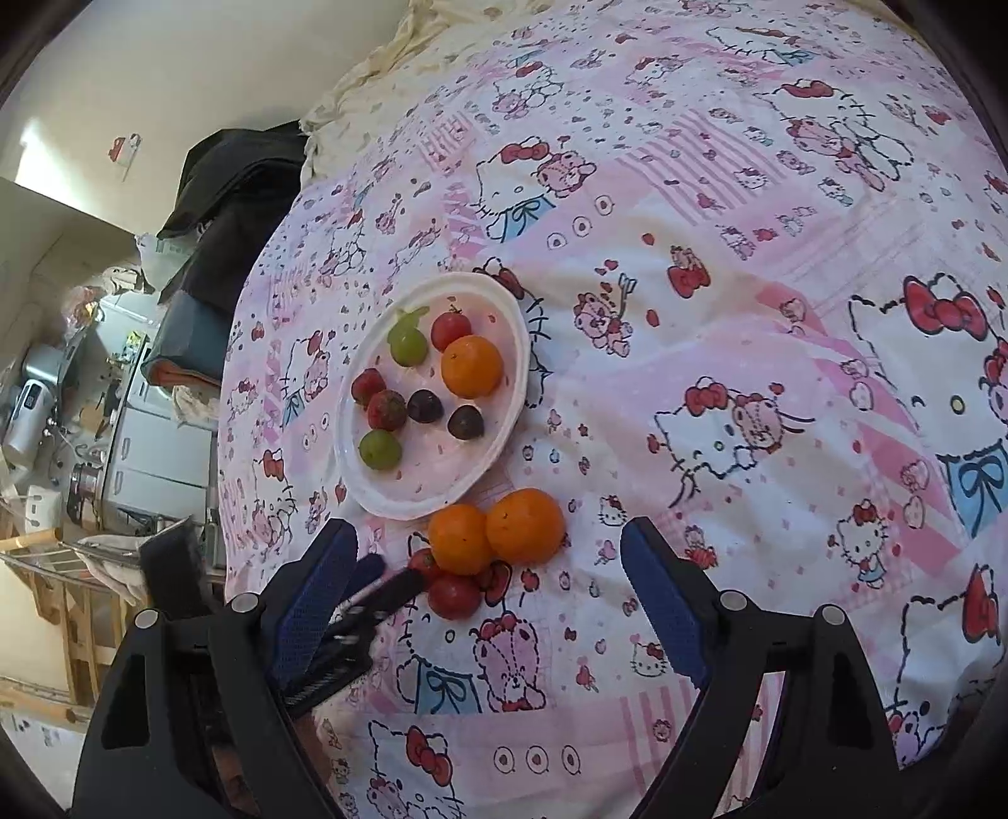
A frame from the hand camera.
I'm curious how wide one of the loose oranges is. Answer in mm. -> 43
Compute the norm of the vector from the plate located at (504,429) to the bedspread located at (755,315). Answer in mm. -> 161
So how far away from us is the bedspread in this picture? Answer in mm. -> 161
Can you tell how far the loose oranges is from the camera? Answer in mm. -> 203
